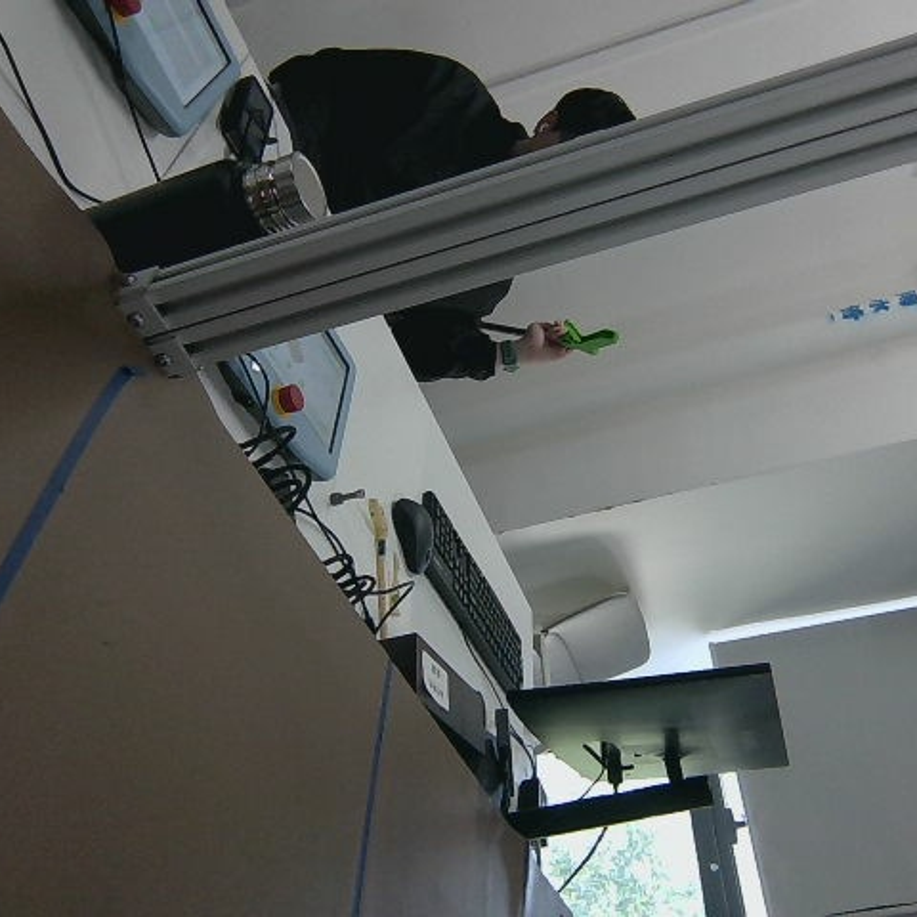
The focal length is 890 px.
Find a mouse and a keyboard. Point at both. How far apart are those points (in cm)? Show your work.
Mouse: at (411, 520), depth ~ 123.0 cm
Keyboard: at (453, 574), depth ~ 137.5 cm
Difference in the image plane ~ 10.4 cm
Depth difference = 137.5 - 123.0 = 14.5 cm
Straight-line distance = sqrt(difference in the image plane**2 + depth difference**2) = sqrt(10.4**2 + 14.5**2) = 17.8 cm
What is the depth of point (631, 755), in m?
1.261
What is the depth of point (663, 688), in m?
1.039
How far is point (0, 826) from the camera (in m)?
0.392
